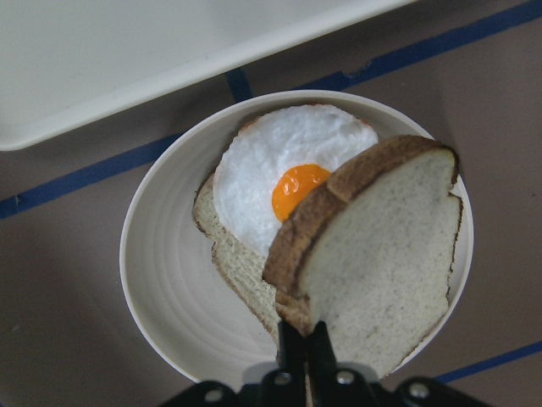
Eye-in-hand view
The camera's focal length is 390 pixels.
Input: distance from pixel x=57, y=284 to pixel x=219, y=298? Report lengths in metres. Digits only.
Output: 0.100
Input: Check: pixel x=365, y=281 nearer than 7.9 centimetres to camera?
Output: No
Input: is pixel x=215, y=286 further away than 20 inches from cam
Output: No
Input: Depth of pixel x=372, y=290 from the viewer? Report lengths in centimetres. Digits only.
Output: 14.6
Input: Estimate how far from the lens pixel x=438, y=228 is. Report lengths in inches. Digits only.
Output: 6.0
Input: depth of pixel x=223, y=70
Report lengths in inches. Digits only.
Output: 7.8
